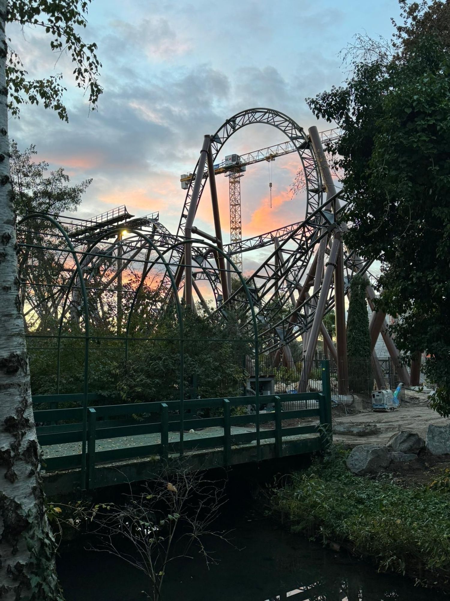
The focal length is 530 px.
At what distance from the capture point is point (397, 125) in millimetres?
7422

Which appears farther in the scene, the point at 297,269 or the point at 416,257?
the point at 297,269

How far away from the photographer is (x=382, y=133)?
7.72 metres

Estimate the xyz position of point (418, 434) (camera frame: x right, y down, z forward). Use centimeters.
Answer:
(396, 274, 1075)

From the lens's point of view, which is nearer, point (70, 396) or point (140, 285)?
point (70, 396)

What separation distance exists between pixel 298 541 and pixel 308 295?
19.2 meters

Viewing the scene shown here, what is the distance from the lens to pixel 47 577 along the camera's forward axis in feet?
9.98

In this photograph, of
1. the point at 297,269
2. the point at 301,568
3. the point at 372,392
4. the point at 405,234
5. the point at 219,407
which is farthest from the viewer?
the point at 297,269

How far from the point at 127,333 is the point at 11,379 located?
8.44 metres

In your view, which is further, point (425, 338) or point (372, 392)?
point (372, 392)

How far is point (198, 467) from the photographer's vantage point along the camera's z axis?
24.5ft

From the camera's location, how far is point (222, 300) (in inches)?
867

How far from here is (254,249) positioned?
2847 centimetres

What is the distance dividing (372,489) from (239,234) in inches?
2522

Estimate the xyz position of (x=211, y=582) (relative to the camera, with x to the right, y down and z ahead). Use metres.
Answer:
(-0.16, 3.35, 6.25)

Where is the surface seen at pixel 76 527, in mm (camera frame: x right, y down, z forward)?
(-1301, 1988, 4613)

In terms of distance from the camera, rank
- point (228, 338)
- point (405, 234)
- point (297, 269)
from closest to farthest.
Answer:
point (405, 234)
point (228, 338)
point (297, 269)

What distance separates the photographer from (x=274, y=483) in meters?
8.80

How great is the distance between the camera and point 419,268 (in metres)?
7.82

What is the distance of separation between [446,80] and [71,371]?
9.41m

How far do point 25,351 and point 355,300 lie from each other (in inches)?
726

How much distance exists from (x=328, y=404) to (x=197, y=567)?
390cm

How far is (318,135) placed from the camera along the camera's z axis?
62.3 feet
